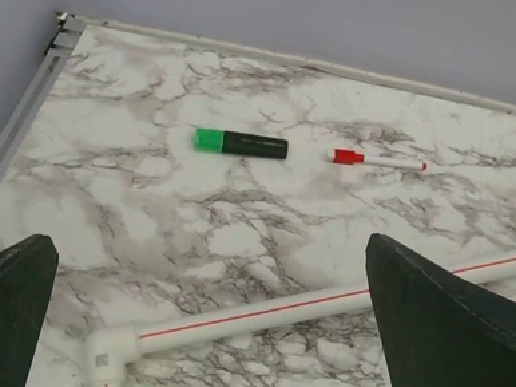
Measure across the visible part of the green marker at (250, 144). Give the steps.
Actual size ≈ 10.4 cm
Edge pixels: (194, 138), (287, 149)
Size in pixels = √((287 − 194)² + (149 − 138)²) = 94 px
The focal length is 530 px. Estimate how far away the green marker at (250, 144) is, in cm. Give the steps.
Depth = focal length × actual size ÷ size in pixels = 530 × 10.4 ÷ 94 = 58.6 cm
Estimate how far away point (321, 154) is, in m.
0.595
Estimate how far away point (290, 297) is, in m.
0.490
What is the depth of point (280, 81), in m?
0.649
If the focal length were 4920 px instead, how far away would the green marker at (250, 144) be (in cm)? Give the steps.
Depth = focal length × actual size ÷ size in pixels = 4920 × 10.4 ÷ 94 = 544.3 cm
